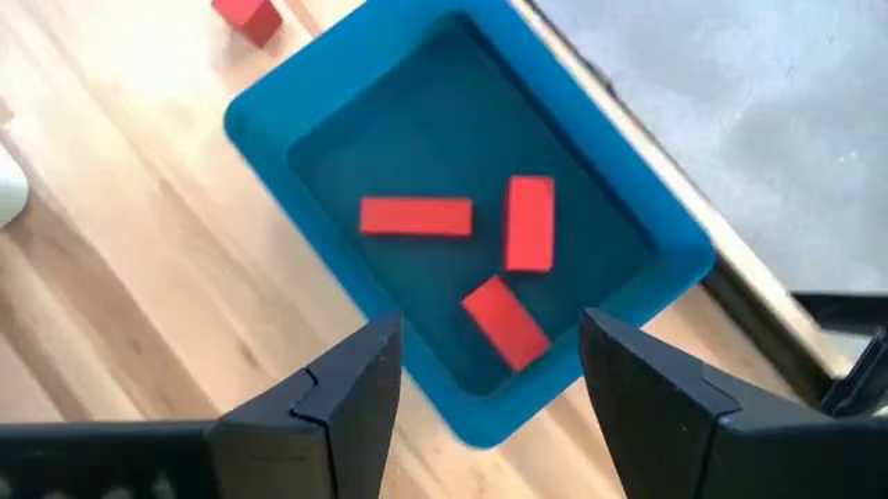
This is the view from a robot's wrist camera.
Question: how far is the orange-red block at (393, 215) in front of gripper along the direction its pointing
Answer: Roughly 20.2 cm ahead of the tips.

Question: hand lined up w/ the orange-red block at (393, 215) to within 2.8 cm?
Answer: No

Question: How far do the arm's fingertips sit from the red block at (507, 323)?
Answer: Around 19.9 cm to the red block at (507, 323).

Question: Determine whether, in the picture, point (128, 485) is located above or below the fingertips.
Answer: In the picture, point (128, 485) is below the fingertips.

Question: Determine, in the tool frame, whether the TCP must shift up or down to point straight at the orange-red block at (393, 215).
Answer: Move down.

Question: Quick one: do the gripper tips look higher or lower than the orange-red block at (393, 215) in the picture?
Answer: In the picture, the gripper tips appear lower than the orange-red block at (393, 215).

